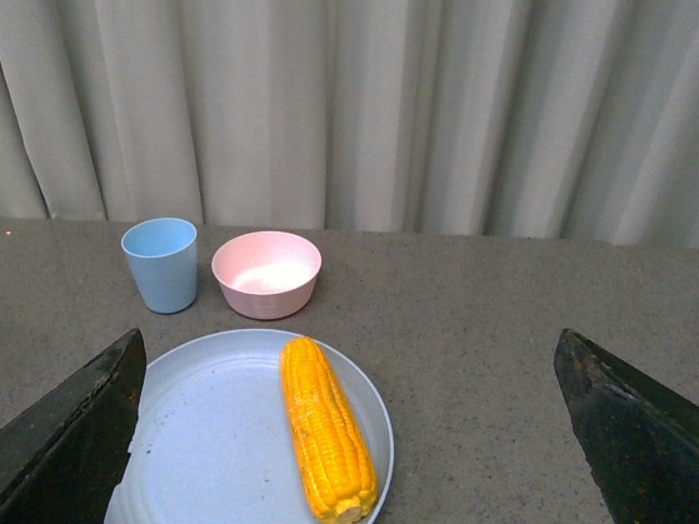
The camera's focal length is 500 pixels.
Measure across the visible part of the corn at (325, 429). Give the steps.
Real size ≈ 4.8 cm
Edges: (292, 437), (356, 422)
Apparent size = √((356 − 292)² + (437 − 422)²) = 66 px
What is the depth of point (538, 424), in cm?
41.2
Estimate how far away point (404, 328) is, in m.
0.516
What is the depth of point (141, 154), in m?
0.644
